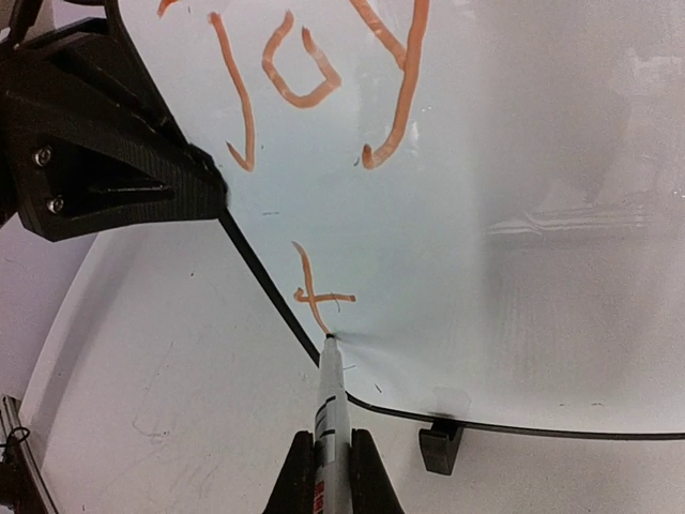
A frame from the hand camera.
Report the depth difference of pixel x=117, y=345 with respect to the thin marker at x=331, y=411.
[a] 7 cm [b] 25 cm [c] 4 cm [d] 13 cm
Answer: b
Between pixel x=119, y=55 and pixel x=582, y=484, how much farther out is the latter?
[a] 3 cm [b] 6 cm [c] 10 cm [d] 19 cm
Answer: a
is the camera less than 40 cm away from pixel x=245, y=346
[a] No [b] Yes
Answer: b
